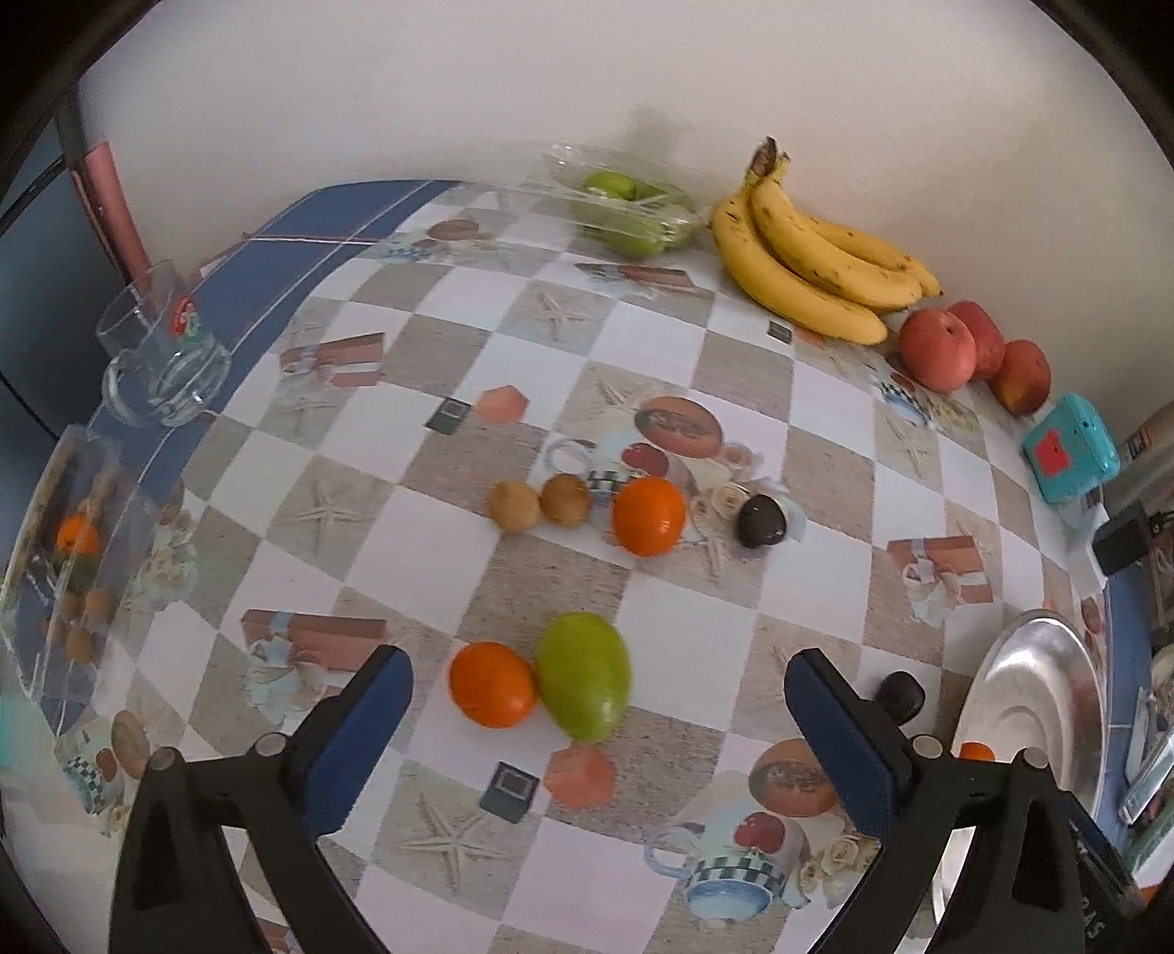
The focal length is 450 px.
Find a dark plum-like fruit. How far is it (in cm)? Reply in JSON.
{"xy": [761, 519], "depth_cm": 21.4}
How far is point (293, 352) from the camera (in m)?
0.272
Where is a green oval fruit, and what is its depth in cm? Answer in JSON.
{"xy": [584, 676], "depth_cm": 16.3}
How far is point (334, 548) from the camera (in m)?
0.212
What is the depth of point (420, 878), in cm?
14.4
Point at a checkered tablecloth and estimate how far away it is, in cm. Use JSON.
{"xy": [756, 360], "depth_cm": 28.5}
